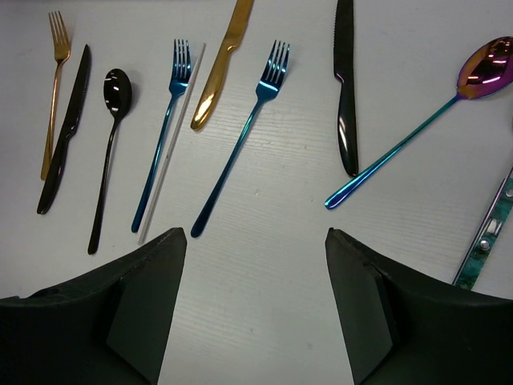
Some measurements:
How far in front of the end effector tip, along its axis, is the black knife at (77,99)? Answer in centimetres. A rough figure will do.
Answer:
25 centimetres
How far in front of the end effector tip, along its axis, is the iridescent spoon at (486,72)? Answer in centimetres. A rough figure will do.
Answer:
16 centimetres
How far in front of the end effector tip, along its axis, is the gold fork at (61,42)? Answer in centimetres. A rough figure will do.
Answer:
32 centimetres
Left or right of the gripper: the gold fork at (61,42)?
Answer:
Left
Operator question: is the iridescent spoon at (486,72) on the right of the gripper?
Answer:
Yes
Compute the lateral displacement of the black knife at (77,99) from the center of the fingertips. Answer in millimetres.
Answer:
215 millimetres to the left
